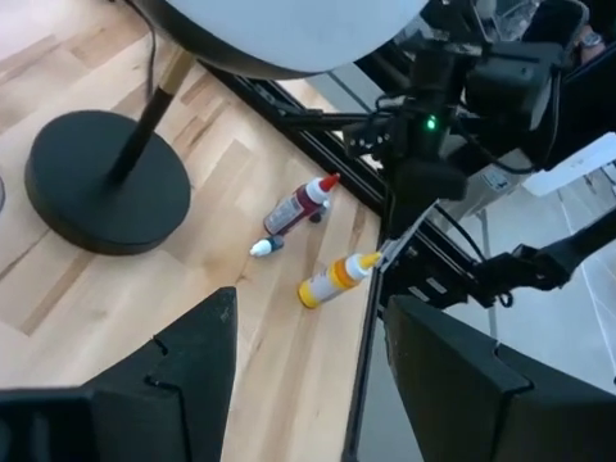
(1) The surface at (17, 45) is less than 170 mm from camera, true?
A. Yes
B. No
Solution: B
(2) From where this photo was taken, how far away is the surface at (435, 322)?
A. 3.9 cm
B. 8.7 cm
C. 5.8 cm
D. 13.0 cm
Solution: B
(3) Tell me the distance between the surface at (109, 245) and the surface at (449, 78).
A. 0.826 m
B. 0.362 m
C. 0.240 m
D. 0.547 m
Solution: B
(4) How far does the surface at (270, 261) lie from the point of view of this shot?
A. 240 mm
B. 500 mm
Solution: B
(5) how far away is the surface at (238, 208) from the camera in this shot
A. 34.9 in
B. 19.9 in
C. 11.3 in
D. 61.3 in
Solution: B
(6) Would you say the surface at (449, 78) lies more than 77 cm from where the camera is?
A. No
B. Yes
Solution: A
